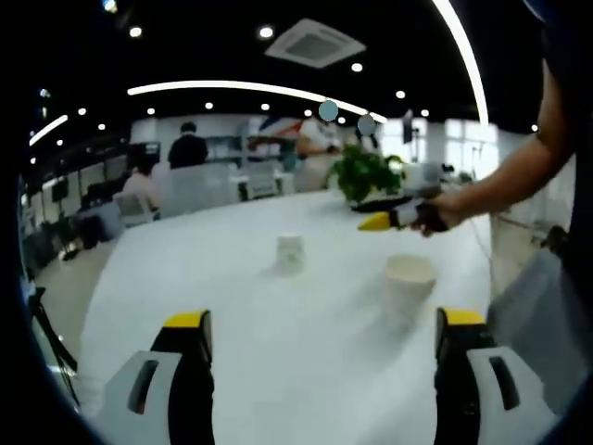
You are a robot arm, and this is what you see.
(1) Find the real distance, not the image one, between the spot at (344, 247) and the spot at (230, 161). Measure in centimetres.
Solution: Just about 501 centimetres.
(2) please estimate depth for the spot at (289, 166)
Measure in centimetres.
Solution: It's about 486 centimetres away.
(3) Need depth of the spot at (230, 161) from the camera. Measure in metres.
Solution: 4.61 metres, roughly.
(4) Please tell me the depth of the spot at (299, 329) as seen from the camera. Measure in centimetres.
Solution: It's about 26 centimetres away.
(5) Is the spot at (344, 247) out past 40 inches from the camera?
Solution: no
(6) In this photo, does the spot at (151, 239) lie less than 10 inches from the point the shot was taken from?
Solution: no
